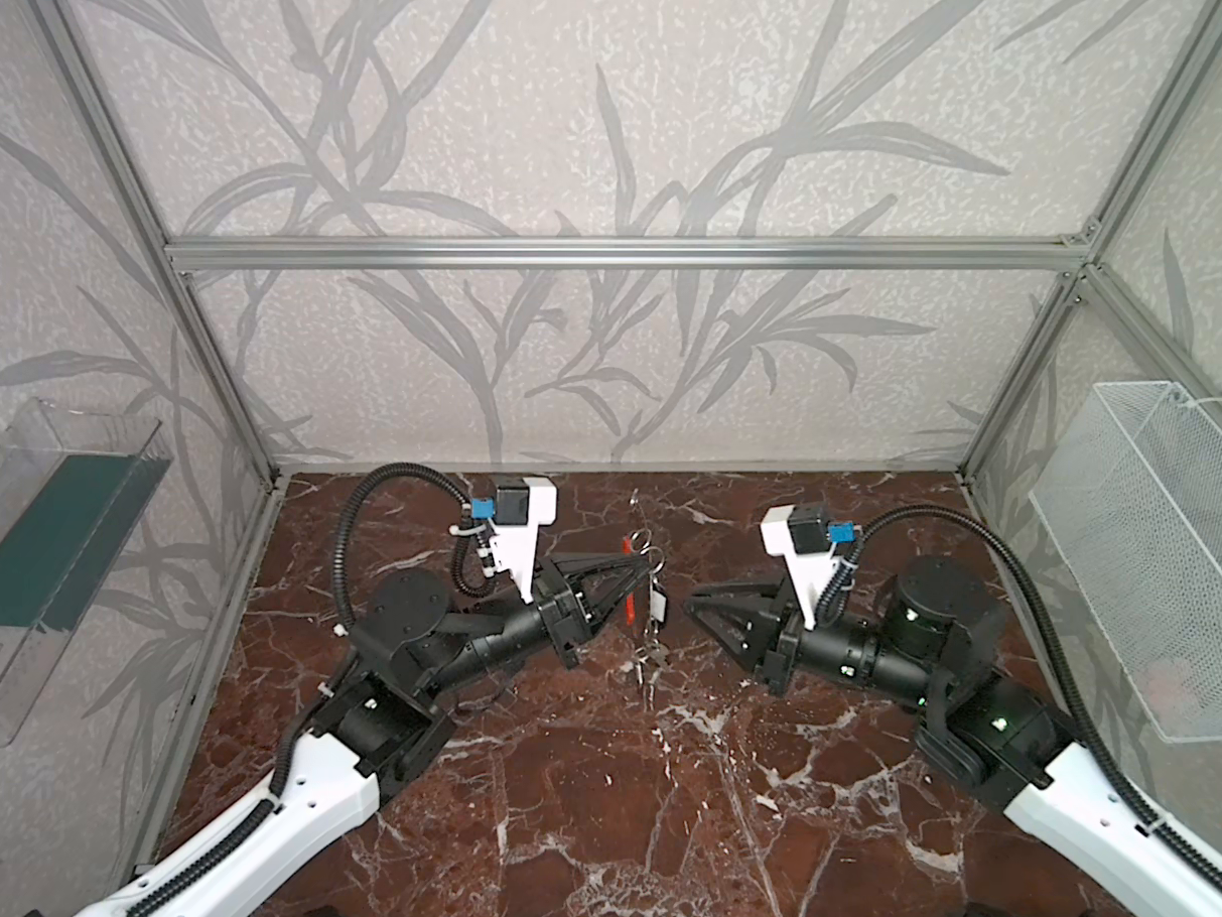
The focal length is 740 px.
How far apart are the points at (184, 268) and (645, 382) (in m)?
0.66
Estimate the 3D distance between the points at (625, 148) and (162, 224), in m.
0.59
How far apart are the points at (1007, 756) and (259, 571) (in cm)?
99.5
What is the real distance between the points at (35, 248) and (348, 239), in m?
0.34
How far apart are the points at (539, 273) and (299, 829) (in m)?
0.78
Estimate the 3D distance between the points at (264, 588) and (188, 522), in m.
0.14
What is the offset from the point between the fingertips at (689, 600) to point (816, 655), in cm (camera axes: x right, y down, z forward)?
9.1, 3.8, -6.1
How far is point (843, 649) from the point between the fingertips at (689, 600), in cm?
13.3
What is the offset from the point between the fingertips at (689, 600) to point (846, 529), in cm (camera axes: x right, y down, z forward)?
10.3, -6.0, -9.4
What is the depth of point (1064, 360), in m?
1.06
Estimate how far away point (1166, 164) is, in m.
0.87
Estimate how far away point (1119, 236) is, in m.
0.94
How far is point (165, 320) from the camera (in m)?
1.01
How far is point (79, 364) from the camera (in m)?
0.85
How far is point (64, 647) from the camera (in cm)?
64.3
